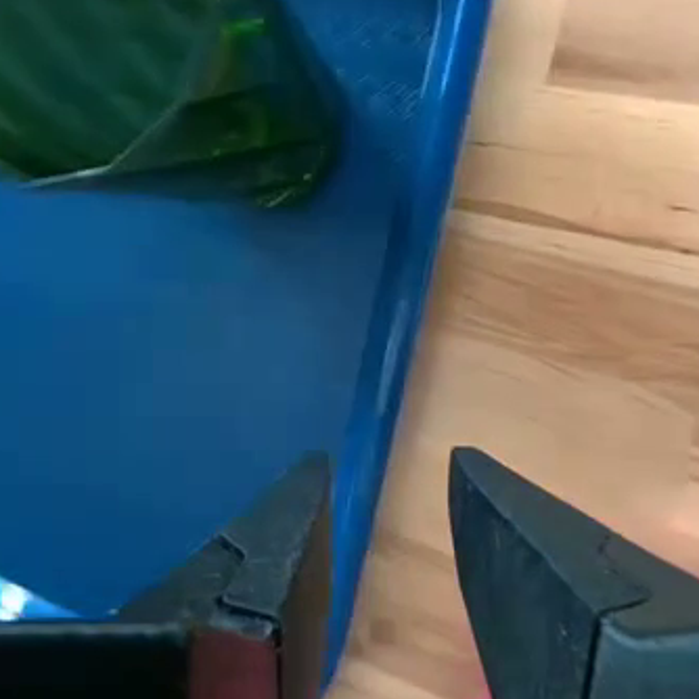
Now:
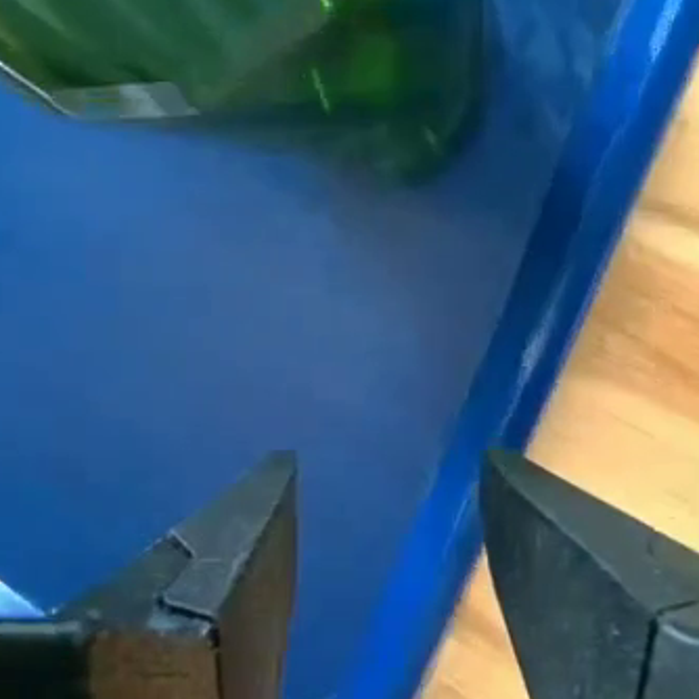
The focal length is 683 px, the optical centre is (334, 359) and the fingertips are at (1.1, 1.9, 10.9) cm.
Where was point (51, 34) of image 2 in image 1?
[10, 135]
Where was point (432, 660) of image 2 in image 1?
[358, 589]
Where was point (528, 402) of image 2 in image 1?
[399, 371]
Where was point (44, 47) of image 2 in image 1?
[8, 146]
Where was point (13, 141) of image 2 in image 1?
out of view
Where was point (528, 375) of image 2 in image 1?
[394, 352]
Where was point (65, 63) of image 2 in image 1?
[27, 156]
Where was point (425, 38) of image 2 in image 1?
[291, 108]
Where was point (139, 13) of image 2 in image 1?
[75, 115]
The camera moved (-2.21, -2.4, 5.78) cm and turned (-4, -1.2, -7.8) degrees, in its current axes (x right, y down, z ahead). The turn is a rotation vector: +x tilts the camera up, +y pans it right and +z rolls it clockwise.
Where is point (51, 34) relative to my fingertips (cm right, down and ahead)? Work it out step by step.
Same point in image 1: (10, 135)
Lens distortion: small
With the camera's turn undone = (10, 135) rotated by (4, 1.2, 7.8) degrees = (56, 41)
Disparity in y = 41 - 34 = 7 px, too small to triangulate
Estimated depth: about 10.8 cm
Right of the camera = (x - centre x) * depth / focal length = (51 - 334) * 10.8 / 683 = -4.5 cm
Down from the camera = (y - centre y) * depth / focal length = (34 - 359) * 10.8 / 683 = -5.1 cm
Offset = (right, down, depth) - fingertips = (-4.5, -5.1, 10.8) - (1.1, 1.9, 10.9) = (-5.6, -7.0, -0.1) cm
Between the fingers? no
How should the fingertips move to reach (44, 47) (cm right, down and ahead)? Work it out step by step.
Same point in image 1: (8, 146)
Lens distortion: small
With the camera's turn undone = (8, 146) rotated by (4, 1.2, 7.8) degrees = (52, 52)
Disparity in x = 52 - 44 = 8 px, too small to triangulate
Estimated depth: about 10.8 cm
Right of the camera = (x - centre x) * depth / focal length = (44 - 334) * 10.8 / 683 = -4.6 cm
Down from the camera = (y - centre y) * depth / focal length = (47 - 359) * 10.8 / 683 = -4.9 cm
Offset = (right, down, depth) - fingertips = (-4.6, -4.9, 10.8) - (1.1, 1.9, 10.9) = (-5.7, -6.8, -0.1) cm
Between the fingers? no
